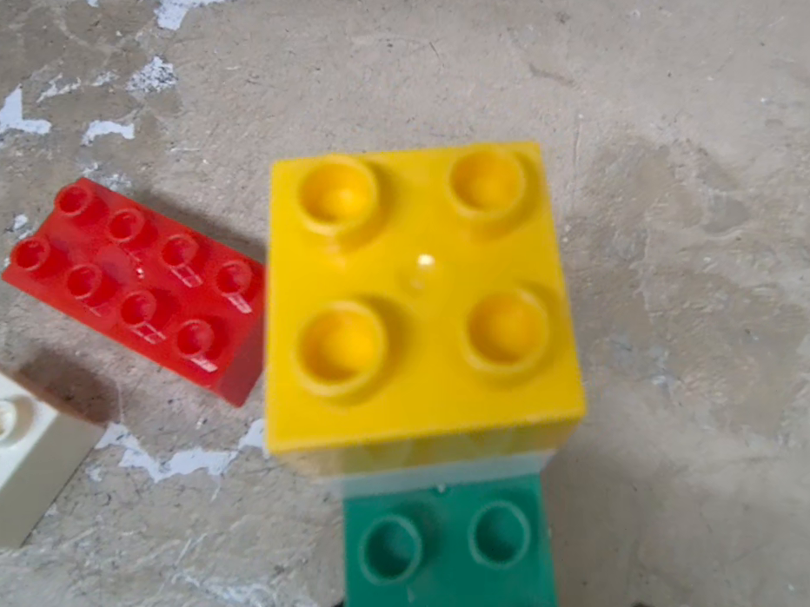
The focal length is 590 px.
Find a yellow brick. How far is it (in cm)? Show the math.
Position in the image: (423, 344)
Edges: (267, 322), (566, 293)
Size in the image = sqrt((566 - 267)**2 + (322 - 293)**2) = 300 px
Real size ~ 3.1 cm
Depth = focal length * real size / size in the image = 590 * 3.1 / 300 = 6.1 cm
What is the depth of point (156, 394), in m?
0.157
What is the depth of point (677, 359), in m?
0.162
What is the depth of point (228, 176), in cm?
18.1
